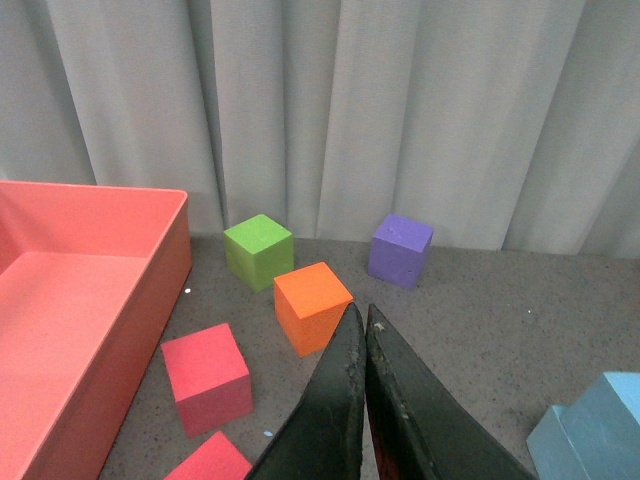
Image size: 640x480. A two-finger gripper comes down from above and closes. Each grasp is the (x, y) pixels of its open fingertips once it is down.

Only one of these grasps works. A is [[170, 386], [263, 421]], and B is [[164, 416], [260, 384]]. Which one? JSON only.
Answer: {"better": "B", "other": "finger_hits_object"}

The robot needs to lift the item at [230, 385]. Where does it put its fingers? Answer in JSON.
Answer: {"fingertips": [[160, 398], [252, 365]]}

